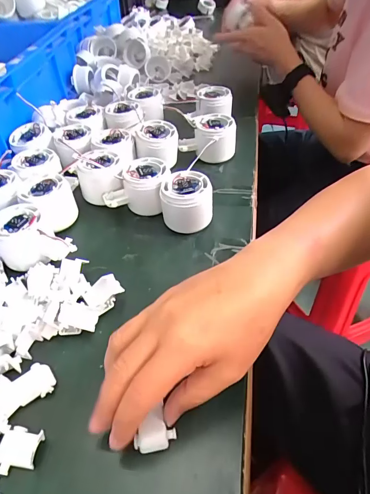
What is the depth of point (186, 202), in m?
0.382
